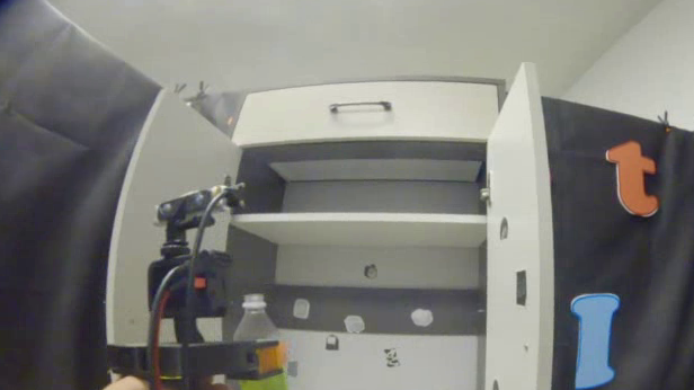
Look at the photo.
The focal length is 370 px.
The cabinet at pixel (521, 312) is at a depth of 12 inches.
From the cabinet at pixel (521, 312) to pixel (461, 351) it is 20 inches.
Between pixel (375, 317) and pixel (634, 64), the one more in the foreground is pixel (375, 317).
